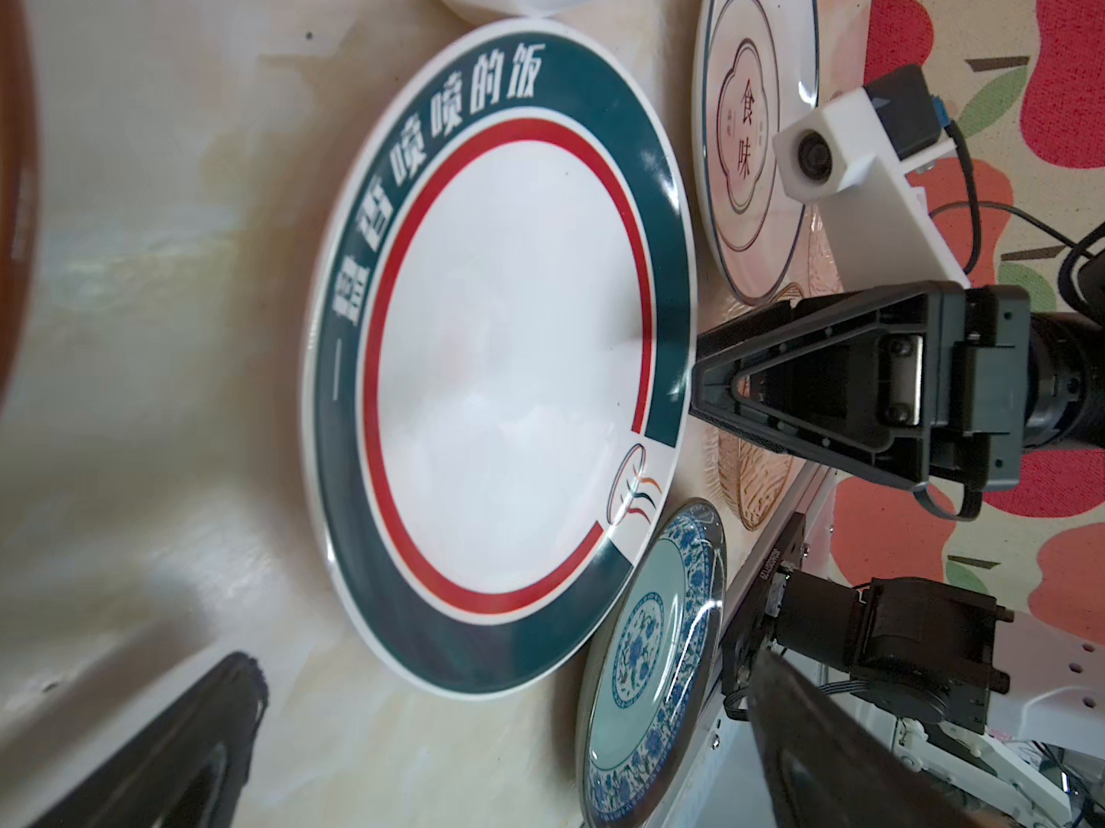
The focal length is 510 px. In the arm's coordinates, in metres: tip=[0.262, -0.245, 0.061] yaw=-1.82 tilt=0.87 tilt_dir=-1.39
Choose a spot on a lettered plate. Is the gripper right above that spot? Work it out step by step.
Lettered plate: at (755, 68)
Going straight down, the gripper lands at: (383, 604)
Offset right in the image ≈ 0.245 m
Offset up in the image ≈ 0.180 m
Image right, in the arm's axes = (cos(yaw), sin(yaw)) = (cos(-1.82), sin(-1.82)) = (-0.247, -0.969)
Image up, in the arm's axes = (-sin(yaw), cos(yaw)) = (0.969, -0.247)
Move = offset right × image right + offset up × image up = 0.245 × (-0.247, -0.969) + 0.180 × (0.969, -0.247) = (0.114, -0.282) m
Target = tip + move = (0.262, -0.245) + (0.114, -0.282) = (0.376, -0.527) m
Length of the move = √(0.114² + (-0.282)²) = 0.304 m
Lined up (within 0.02 m)? 0.304 ≥ 0.02, so no
